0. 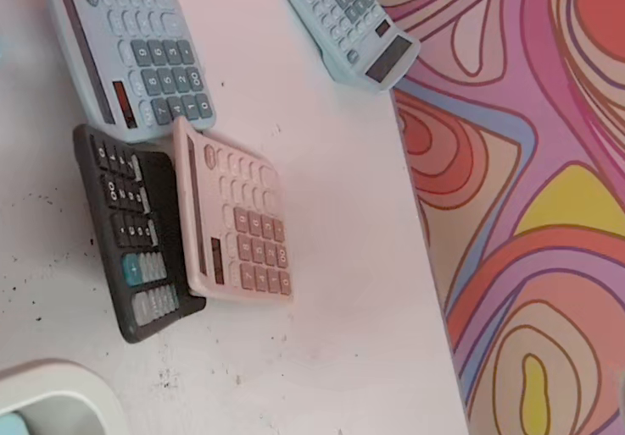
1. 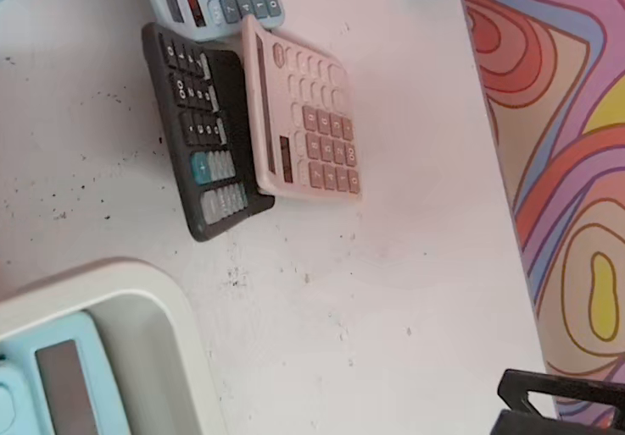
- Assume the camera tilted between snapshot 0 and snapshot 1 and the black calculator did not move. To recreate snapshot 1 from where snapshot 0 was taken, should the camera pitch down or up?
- down
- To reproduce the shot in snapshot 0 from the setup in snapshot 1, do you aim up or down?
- up
